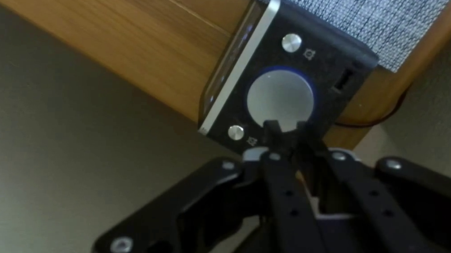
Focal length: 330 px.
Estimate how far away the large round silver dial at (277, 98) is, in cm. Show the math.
True size ≈ 3.7 cm
Edges: (248, 91), (313, 107)
Size in pixels = √((313 − 248)² + (107 − 91)²) = 67 px
Distance = focal length × true size ÷ size in pixels = 330 × 3.7 ÷ 67 = 18.2 cm
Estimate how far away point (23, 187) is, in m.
0.357
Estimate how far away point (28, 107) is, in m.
0.328
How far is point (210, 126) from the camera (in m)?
0.201
